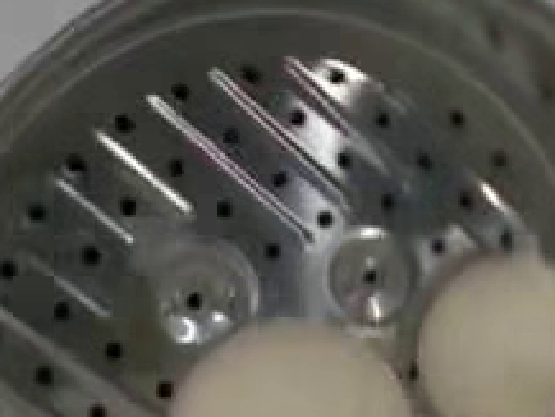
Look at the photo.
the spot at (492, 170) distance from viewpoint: 35.7 centimeters
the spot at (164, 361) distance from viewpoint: 32.0 centimeters
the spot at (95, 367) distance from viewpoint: 31.5 centimeters
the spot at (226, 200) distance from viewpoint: 32.8 centimeters
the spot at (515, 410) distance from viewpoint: 31.5 centimeters
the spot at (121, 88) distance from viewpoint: 31.7 centimeters
